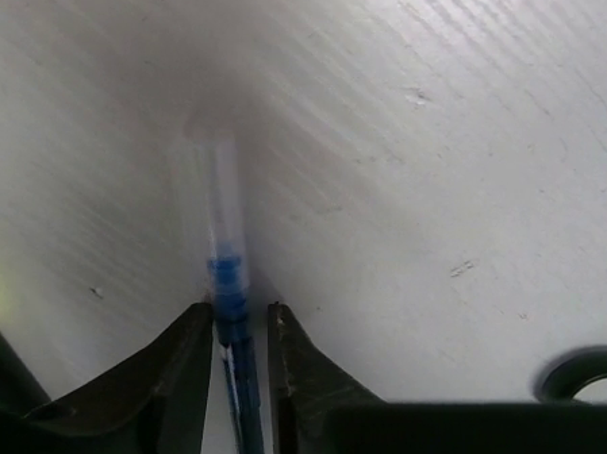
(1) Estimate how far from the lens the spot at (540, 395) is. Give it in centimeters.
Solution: ~16.7 cm
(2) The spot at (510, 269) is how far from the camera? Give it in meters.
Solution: ~0.146 m
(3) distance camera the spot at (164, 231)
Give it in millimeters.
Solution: ~134 mm
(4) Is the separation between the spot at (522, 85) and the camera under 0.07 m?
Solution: nope
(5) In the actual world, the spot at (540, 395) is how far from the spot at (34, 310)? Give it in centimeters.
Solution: ~15.3 cm
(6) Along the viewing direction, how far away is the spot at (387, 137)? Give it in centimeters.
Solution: ~12.7 cm
